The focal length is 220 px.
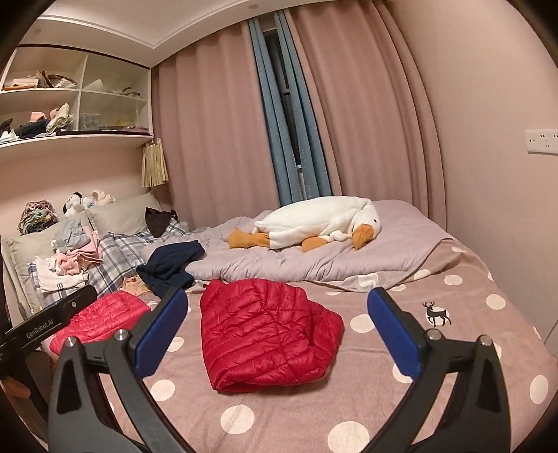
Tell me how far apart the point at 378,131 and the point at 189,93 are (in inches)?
63.10

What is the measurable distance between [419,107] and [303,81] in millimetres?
863

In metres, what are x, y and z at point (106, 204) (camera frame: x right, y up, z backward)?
(-1.326, 0.180, -1.242)

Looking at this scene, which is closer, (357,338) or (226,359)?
(226,359)

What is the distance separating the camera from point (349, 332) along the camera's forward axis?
1.488 ft

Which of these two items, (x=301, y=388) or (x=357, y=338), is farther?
(x=357, y=338)

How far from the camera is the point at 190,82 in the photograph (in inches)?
58.62

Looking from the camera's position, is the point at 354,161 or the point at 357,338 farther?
the point at 354,161

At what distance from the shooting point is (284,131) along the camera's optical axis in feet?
4.668

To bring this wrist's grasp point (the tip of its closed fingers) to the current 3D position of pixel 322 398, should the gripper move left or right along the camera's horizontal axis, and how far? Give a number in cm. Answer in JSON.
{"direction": "right", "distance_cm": 7.8}

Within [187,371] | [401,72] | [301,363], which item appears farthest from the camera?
[401,72]

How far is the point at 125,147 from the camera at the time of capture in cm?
152.3

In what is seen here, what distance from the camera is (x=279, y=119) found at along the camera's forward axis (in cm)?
140.5

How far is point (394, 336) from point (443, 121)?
1618mm

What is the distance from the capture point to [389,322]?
0.273 feet

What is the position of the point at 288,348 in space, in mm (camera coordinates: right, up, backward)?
(17, -213, -336)

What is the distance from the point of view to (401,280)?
57.7 centimetres

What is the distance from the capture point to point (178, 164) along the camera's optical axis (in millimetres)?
1716

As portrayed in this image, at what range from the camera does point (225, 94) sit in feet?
4.789

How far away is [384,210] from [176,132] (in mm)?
1788

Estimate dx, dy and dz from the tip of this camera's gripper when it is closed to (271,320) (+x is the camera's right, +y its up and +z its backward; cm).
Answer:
(-1.6, -15.0, -27.3)

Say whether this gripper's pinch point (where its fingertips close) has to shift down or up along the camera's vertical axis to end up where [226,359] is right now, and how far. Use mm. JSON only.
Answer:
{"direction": "down", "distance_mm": 206}

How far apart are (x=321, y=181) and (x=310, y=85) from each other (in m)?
0.704

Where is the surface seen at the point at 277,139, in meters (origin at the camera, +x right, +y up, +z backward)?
(-0.014, 0.635, -1.445)

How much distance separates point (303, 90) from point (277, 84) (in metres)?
0.247

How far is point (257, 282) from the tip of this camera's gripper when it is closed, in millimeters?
361

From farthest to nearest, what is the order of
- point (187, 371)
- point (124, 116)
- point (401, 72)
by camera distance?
point (124, 116)
point (401, 72)
point (187, 371)
